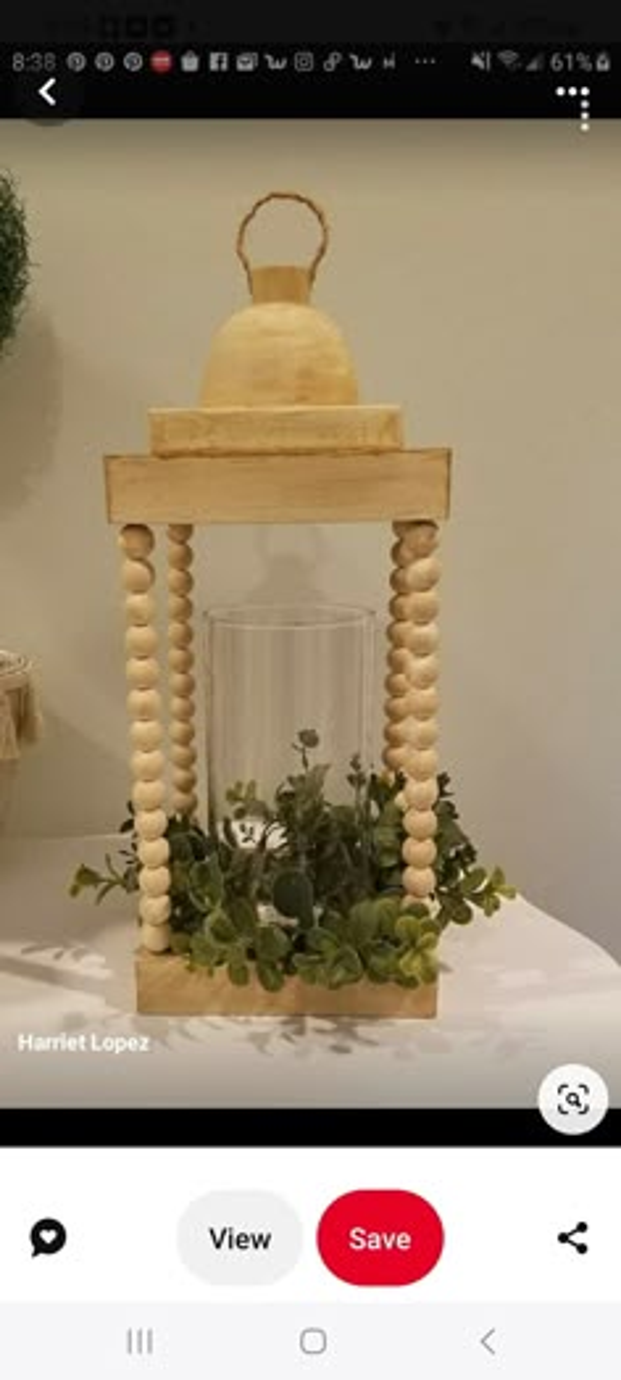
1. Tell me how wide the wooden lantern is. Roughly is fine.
16 centimeters.
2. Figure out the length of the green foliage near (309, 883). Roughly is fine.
25 centimeters.
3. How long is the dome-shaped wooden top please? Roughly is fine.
12 centimeters.
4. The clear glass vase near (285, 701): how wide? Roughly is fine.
10 centimeters.
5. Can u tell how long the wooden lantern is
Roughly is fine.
44 centimeters.
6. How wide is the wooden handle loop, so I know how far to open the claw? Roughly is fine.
5 centimeters.
